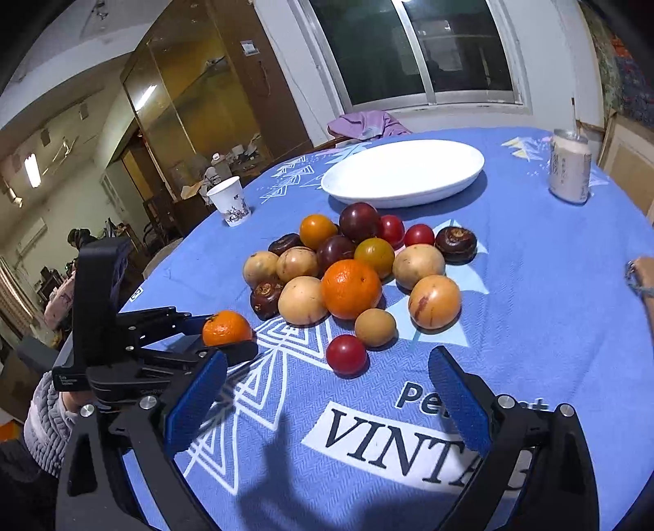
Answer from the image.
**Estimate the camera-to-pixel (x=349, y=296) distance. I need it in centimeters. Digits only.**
18.4

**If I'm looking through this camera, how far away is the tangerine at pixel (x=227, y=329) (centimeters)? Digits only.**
20.1

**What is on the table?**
Assorted fruits, an oval plate, a paper cup, a can

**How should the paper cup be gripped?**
Gently around its sides, without crushing it

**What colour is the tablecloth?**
Blue with white patterns

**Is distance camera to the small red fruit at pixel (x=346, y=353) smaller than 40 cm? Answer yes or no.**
yes

